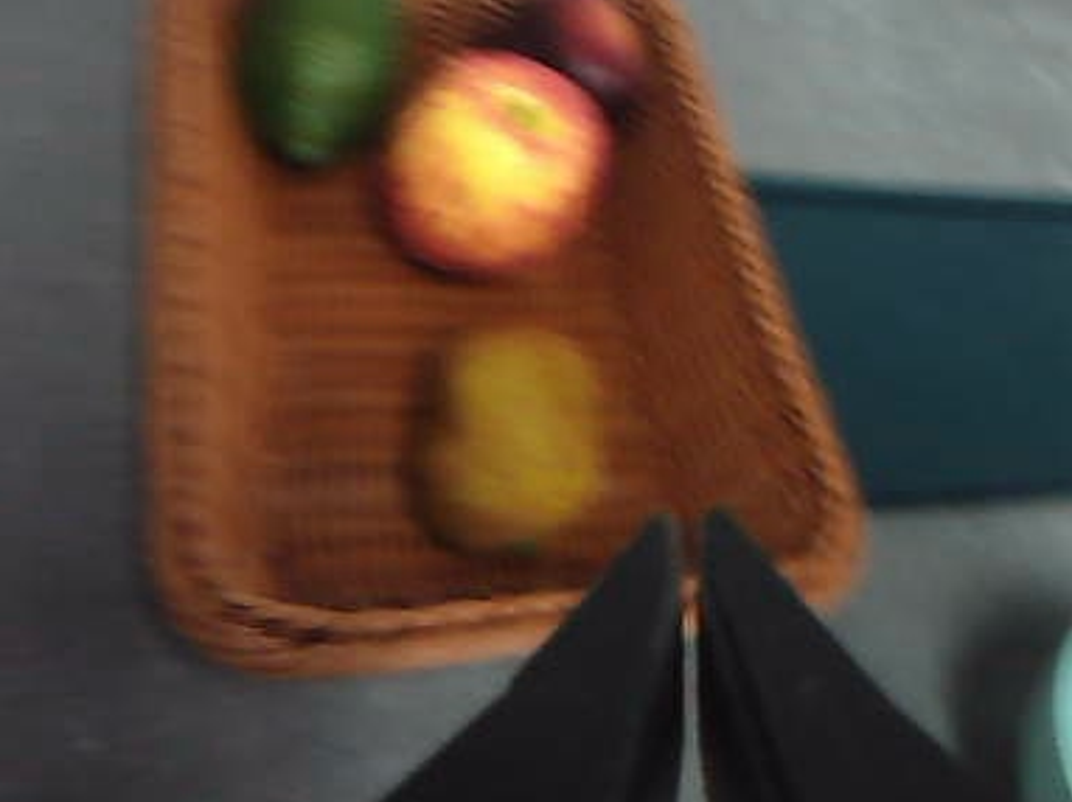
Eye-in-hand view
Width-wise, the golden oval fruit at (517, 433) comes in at 5.1 centimetres.
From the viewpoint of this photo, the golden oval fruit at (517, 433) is 36.0 centimetres away.
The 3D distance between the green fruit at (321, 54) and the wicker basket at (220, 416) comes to 14.0 centimetres.
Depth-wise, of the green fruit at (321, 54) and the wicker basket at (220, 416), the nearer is the wicker basket.
